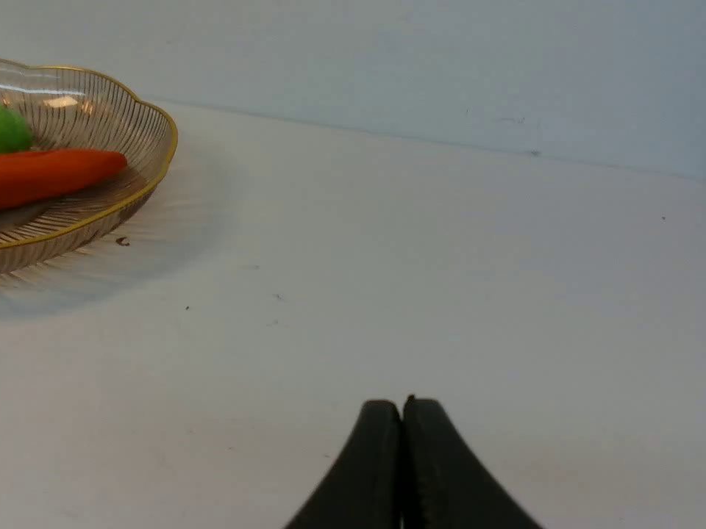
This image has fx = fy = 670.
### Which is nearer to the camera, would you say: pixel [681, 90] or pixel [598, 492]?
It's pixel [598, 492].

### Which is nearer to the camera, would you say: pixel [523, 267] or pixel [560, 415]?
It's pixel [560, 415].

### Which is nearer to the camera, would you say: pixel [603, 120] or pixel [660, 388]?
It's pixel [660, 388].

